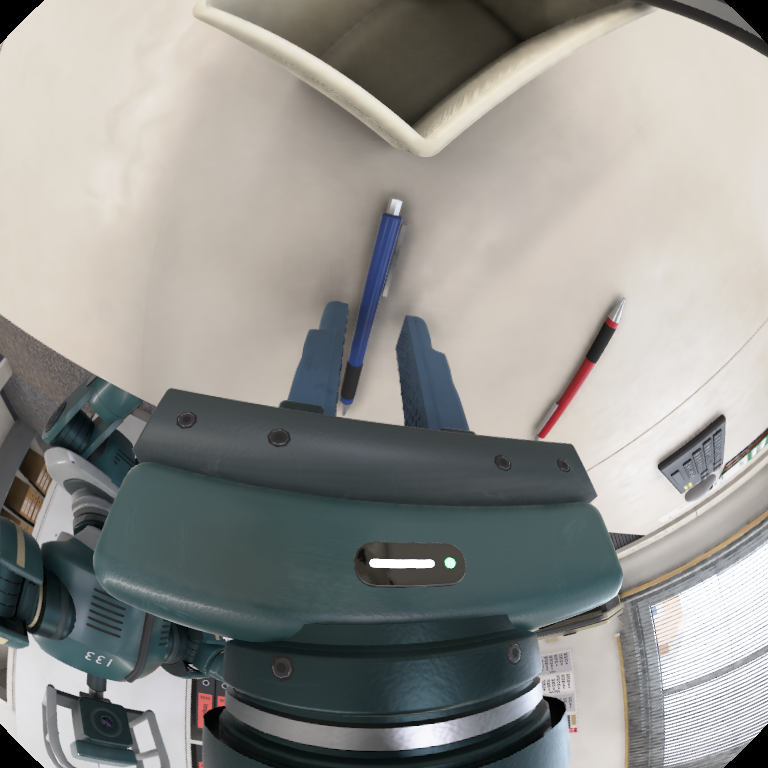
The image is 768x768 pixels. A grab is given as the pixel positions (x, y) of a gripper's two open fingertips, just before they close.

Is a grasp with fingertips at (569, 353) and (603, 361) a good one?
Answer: Yes

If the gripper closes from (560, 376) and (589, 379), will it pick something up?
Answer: Yes

